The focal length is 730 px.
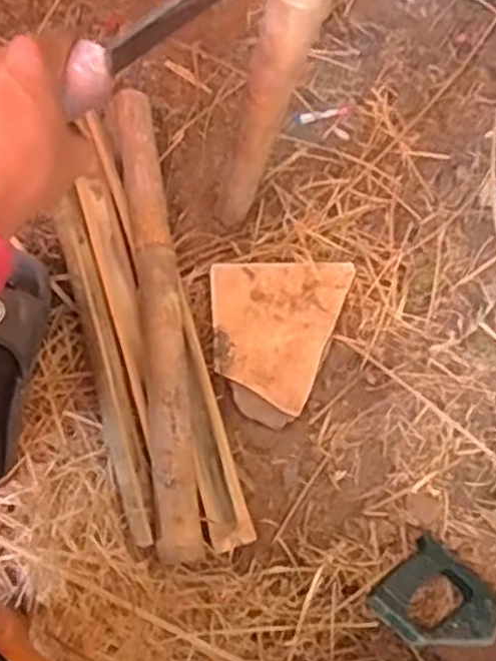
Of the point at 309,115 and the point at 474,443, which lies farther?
the point at 309,115

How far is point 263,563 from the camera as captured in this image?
733 millimetres

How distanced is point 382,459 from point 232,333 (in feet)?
0.662

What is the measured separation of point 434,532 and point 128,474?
312 mm

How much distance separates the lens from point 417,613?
0.735 meters

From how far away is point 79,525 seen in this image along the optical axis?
2.166ft

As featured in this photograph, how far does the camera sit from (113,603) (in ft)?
2.074

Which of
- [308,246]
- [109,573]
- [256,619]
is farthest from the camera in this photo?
[308,246]

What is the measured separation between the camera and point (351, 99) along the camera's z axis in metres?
0.873

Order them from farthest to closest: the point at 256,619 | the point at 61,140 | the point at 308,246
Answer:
1. the point at 308,246
2. the point at 256,619
3. the point at 61,140

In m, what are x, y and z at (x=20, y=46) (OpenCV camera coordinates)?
(-0.110, -0.136, 0.352)

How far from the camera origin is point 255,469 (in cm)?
75.7

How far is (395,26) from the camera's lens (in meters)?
0.906

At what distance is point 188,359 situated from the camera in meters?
0.727

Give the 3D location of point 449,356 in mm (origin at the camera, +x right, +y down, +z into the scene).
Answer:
(206, 29, 782)

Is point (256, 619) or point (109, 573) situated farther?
point (256, 619)

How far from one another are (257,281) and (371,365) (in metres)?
0.151

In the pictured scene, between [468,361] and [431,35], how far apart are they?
0.395 metres

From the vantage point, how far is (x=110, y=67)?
386 mm

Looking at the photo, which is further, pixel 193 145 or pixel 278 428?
pixel 193 145

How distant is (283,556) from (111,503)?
0.187 m

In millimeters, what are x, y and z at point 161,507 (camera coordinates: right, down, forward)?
(-82, 167, 674)

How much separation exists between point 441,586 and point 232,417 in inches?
10.48
